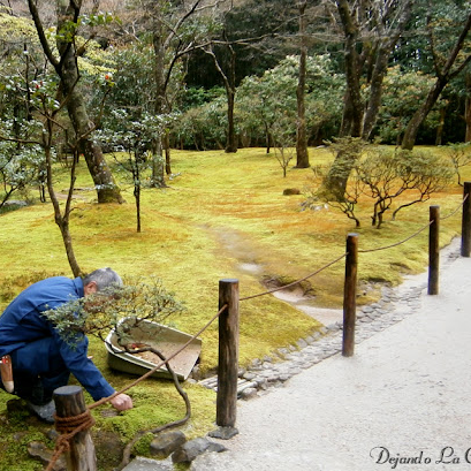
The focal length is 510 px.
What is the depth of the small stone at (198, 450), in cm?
336.9
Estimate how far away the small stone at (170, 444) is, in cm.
340.2
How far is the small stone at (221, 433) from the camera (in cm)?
360.5
